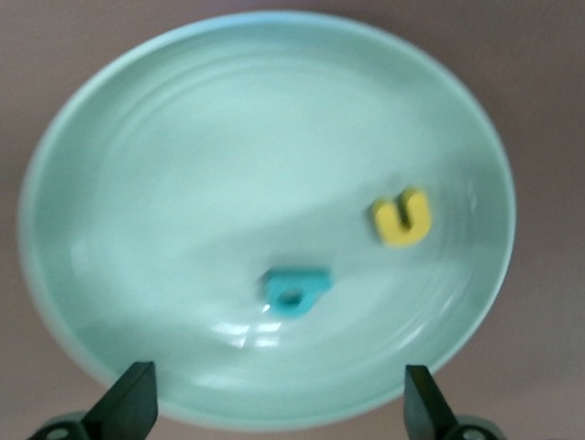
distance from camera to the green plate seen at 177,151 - 176 millimeters.
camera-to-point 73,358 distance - 230 millimeters.
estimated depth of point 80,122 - 150 millimeters.
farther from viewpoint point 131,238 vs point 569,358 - Point 569,358.
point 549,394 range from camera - 271 millimeters.
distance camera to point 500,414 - 277 millimeters.
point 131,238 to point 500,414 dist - 257 millimeters.
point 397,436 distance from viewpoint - 280 millimeters.
